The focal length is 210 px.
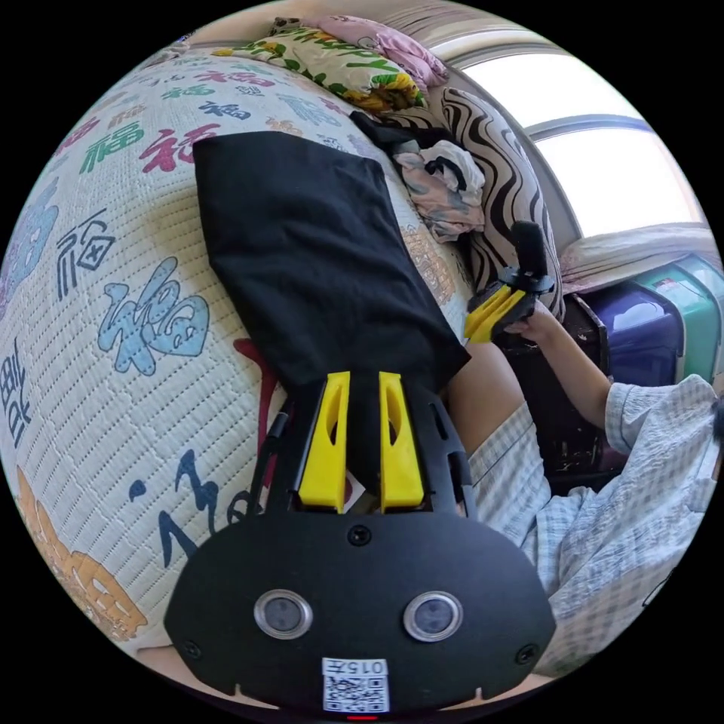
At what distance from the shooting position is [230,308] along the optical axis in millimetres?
146

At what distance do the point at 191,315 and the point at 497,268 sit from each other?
2.153 feet

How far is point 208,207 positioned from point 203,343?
0.111 metres

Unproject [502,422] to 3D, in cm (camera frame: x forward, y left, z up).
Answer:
(35.2, -26.5, -10.0)

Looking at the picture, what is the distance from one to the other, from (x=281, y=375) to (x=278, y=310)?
5.3 cm

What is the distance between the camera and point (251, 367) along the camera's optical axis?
0.510 feet

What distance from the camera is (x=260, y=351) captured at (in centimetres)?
15.9

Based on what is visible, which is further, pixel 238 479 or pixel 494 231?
pixel 494 231

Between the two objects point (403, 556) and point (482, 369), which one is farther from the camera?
point (482, 369)

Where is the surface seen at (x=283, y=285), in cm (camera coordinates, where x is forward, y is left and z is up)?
(16.1, 6.7, 7.1)

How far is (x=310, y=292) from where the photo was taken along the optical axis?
173 millimetres

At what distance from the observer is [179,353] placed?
117mm

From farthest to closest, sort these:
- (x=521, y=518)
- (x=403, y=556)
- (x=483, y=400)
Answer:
(x=483, y=400) > (x=521, y=518) > (x=403, y=556)

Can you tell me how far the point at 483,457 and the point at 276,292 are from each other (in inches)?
15.38

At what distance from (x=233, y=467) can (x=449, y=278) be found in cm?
53.2

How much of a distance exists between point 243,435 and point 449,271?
538mm

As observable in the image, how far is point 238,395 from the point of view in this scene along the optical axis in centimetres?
14.6

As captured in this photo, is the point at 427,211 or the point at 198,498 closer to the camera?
the point at 198,498

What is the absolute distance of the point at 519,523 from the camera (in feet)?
0.740

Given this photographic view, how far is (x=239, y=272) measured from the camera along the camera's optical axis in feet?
0.456

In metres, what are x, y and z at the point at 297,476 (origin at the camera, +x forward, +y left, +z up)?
(0.066, 0.023, -0.036)

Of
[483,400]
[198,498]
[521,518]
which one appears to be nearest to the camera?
[198,498]

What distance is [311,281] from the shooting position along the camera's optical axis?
0.568 ft
